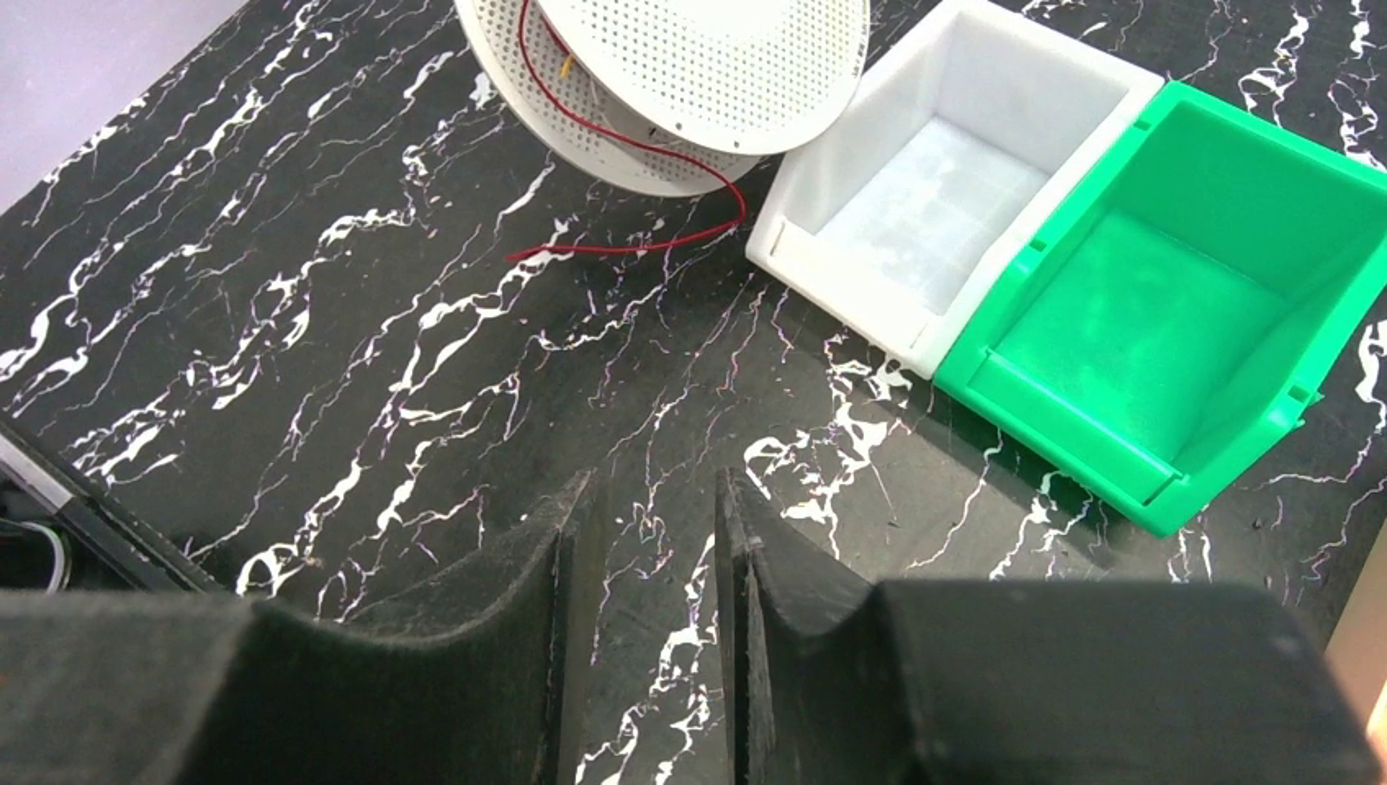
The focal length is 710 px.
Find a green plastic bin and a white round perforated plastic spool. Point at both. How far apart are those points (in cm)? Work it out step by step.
Green plastic bin: pixel (1158, 331), depth: about 36.9 cm
White round perforated plastic spool: pixel (648, 172), depth: about 36.0 cm
Gap across the image: about 27.9 cm
Depth gap = 36.9 - 36.0 = 0.9 cm
Straight-line distance = sqrt(gap across the image^2 + depth gap^2) = sqrt(27.9^2 + 0.9^2) = 27.9 cm
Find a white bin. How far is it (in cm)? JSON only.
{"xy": [995, 105], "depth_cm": 40.9}
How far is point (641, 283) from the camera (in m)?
0.421
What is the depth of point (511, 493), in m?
0.374
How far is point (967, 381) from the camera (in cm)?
33.1
